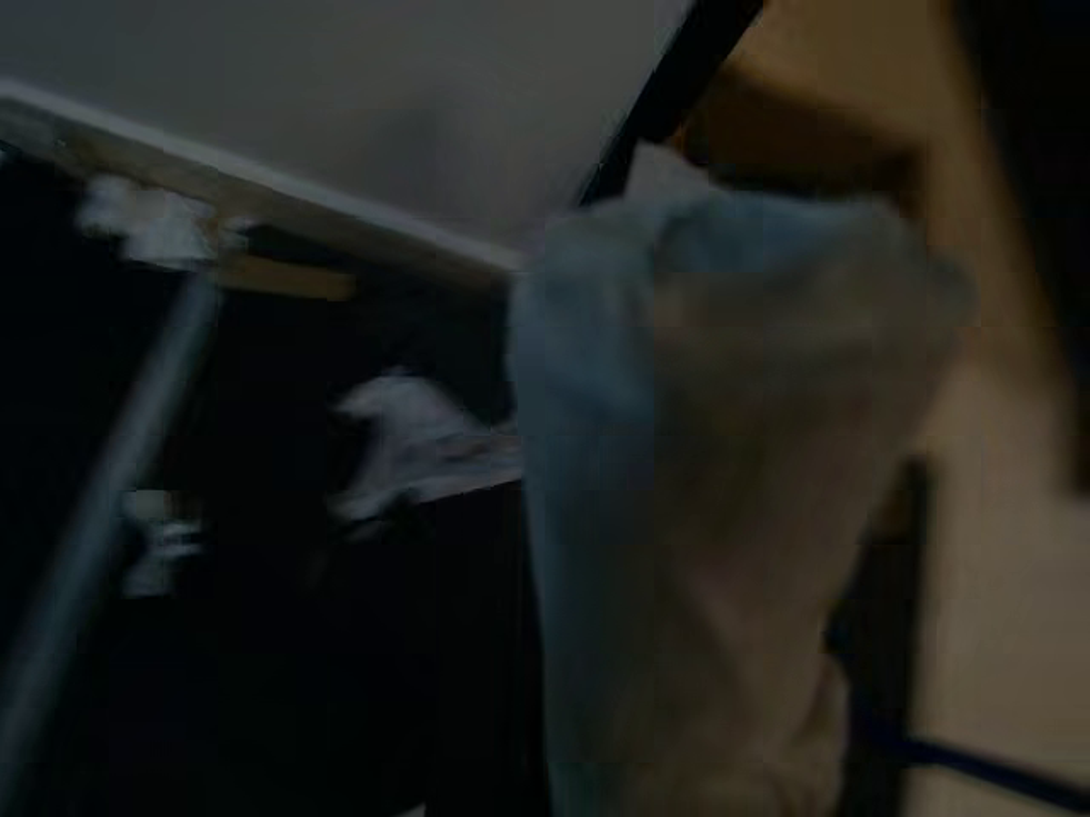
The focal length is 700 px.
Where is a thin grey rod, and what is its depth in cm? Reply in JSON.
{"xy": [103, 513], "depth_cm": 60.6}
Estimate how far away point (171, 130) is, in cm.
59.1
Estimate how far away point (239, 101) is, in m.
0.528
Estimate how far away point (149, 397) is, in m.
0.636
